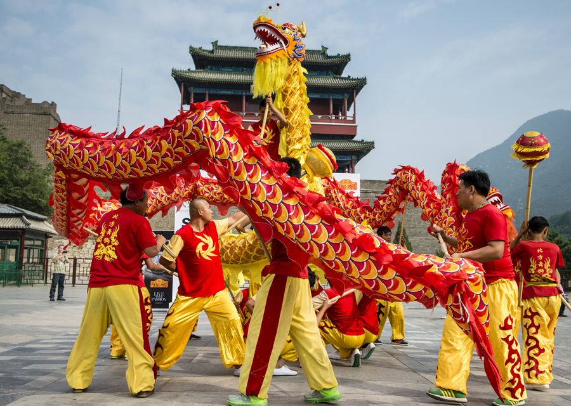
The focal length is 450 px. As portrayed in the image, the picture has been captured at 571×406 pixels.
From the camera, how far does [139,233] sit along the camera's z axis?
10.9 feet

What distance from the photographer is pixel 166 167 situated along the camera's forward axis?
307 centimetres

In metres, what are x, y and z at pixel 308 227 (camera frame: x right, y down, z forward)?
(0.14, 0.15, 2.69)

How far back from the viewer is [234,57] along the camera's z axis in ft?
99.2

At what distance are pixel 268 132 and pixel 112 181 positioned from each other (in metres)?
1.57

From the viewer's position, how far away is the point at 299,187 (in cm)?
281

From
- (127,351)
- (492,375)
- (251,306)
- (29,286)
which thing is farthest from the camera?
(29,286)

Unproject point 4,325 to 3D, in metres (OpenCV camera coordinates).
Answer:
(-4.33, 1.88, 6.89)

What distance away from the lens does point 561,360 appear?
527 centimetres

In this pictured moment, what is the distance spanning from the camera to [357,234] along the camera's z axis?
2680 mm

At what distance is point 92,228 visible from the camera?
177 inches

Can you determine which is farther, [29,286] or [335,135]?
[335,135]

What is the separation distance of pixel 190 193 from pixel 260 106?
1255 mm

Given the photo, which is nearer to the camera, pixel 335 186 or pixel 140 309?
pixel 140 309

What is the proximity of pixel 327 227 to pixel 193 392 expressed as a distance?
65.9 inches

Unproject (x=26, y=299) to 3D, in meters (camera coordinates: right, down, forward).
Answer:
(-6.78, 2.53, 11.72)

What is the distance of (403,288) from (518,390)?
1.32 metres

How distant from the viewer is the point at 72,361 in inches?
128

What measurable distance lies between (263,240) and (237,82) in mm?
27255

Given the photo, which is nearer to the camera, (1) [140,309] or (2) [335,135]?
(1) [140,309]

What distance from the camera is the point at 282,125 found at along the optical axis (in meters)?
4.21

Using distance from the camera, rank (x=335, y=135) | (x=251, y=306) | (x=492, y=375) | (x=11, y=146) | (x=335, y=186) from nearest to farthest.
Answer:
(x=492, y=375) < (x=251, y=306) < (x=335, y=186) < (x=11, y=146) < (x=335, y=135)

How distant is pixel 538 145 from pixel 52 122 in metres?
44.6
